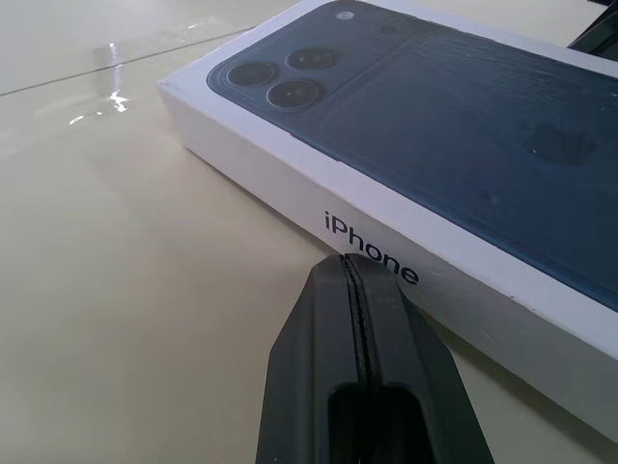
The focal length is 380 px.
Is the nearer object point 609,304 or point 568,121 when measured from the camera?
point 609,304

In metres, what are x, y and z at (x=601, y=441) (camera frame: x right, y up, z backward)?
(0.066, -0.046, -0.084)

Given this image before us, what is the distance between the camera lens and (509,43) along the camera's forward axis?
0.120m

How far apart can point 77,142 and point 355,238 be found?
0.113 m

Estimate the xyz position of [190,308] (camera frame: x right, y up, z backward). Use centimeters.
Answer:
(-3.0, -1.9, -9.9)

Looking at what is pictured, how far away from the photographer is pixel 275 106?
0.105 metres

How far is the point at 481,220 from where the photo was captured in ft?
0.263

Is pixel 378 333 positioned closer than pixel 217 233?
Yes

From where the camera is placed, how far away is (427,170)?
0.293ft

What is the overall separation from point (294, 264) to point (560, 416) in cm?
7.4

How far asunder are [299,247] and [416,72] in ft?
0.209

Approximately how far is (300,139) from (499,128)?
0.170ft

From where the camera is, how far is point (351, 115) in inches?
4.03

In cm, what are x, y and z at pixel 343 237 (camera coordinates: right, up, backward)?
(0.9, -0.1, -9.5)

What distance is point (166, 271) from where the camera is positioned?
10.6cm

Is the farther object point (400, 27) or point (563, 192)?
point (400, 27)

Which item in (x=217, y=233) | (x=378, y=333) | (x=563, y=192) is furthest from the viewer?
(x=217, y=233)

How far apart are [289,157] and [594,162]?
2.91 inches

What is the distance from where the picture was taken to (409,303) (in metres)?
0.074

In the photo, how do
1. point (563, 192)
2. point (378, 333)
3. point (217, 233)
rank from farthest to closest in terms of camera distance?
1. point (217, 233)
2. point (563, 192)
3. point (378, 333)

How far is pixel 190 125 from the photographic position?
0.116 m

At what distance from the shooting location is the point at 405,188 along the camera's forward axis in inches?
3.39

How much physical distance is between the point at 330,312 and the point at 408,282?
0.096ft
